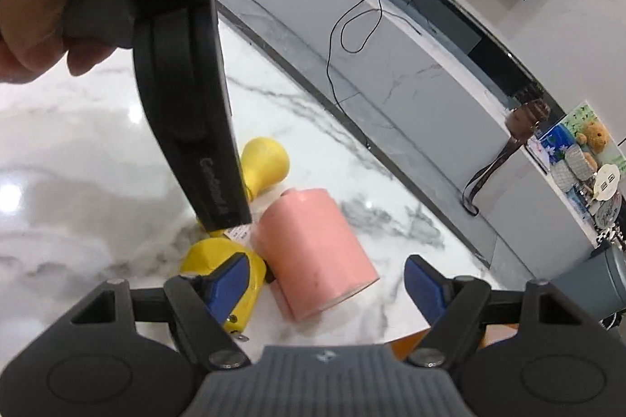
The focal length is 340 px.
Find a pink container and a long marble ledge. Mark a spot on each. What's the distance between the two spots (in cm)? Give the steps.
Pink container: at (319, 264), depth ≈ 19.2 cm
Long marble ledge: at (77, 201), depth ≈ 18.0 cm
Difference across the image ≈ 16.4 cm
Depth difference = 19.2 - 18.0 = 1.2 cm
Straight-line distance = √(difference across the image² + depth difference²) = √(16.4² + 1.2²) = 16.4 cm
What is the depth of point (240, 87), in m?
0.33
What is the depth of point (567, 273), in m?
1.06
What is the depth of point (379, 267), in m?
0.28
